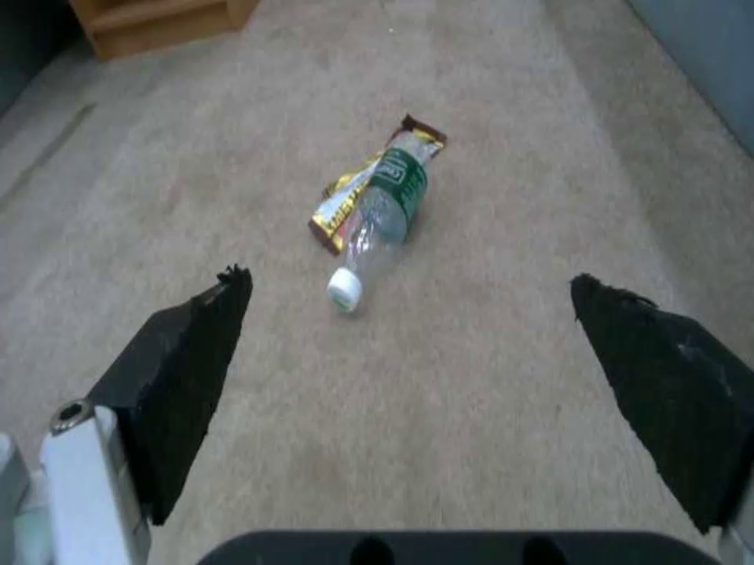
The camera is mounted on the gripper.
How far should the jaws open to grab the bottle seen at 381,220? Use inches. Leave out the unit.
2.2
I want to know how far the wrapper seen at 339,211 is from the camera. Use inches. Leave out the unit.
18.2
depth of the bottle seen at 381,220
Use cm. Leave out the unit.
39.9
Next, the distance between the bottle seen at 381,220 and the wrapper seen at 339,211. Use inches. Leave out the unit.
3.2
